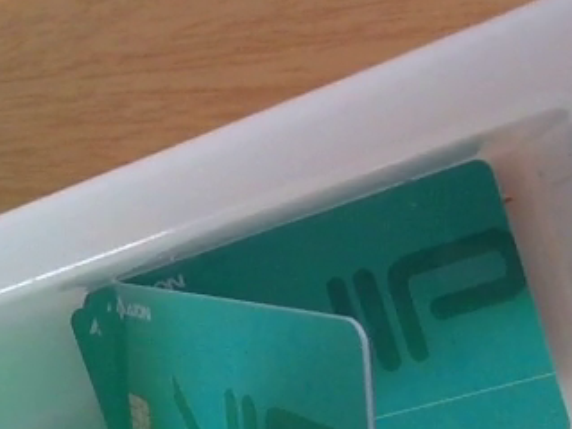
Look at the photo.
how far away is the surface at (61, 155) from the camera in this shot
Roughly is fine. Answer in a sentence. The surface at (61, 155) appears at a camera distance of 171 mm.
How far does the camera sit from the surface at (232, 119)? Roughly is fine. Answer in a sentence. The surface at (232, 119) appears at a camera distance of 159 mm.
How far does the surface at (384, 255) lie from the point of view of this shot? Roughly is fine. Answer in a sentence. The surface at (384, 255) appears at a camera distance of 133 mm.
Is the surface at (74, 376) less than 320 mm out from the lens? Yes
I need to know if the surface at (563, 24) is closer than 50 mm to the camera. No
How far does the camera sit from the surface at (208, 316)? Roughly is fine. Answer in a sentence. The distance between the camera and the surface at (208, 316) comes out to 115 mm.
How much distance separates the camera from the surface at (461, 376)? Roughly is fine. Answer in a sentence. Along the camera's viewing axis, the surface at (461, 376) is 130 mm out.
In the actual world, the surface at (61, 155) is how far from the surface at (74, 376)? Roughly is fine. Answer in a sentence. The surface at (74, 376) lies at a distance from the surface at (61, 155) of about 55 mm.
